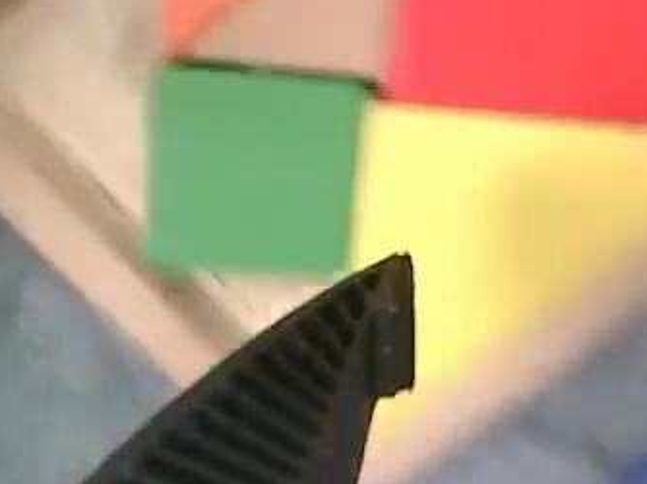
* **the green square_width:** 3.5 centimetres
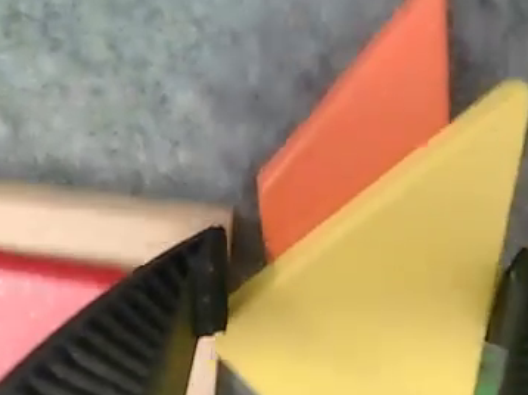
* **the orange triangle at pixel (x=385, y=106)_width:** 1.8 centimetres
